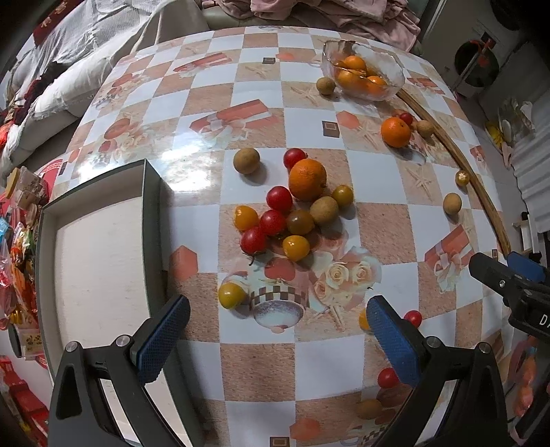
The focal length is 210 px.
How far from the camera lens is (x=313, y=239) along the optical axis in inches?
7.48

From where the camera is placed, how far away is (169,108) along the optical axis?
0.228 m

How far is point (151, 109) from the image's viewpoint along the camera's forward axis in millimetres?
228

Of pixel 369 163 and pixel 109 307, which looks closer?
pixel 109 307

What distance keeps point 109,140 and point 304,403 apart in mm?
408

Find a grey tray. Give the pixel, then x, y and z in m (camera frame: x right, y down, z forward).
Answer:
[100,261], at (-0.195, 0.030, 0.172)

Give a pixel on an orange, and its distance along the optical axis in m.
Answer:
(307, 179), 0.169 m

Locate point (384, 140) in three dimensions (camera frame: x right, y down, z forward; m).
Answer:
(0.131, -0.114, 0.217)

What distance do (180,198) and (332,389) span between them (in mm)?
239

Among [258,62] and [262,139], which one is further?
[258,62]

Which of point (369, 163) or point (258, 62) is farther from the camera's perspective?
point (258, 62)

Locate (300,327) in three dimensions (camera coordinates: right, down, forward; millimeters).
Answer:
(20, 80, 171)

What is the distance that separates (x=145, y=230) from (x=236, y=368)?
0.473 feet

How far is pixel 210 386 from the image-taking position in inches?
6.05

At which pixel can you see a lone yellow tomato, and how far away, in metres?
(231,295), 0.159 metres

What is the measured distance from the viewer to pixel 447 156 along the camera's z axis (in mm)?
224

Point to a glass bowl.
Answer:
(364,74)

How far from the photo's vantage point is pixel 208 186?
0.656 feet

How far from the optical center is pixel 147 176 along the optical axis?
0.167 meters

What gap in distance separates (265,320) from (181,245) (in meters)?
0.103

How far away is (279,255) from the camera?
0.186m
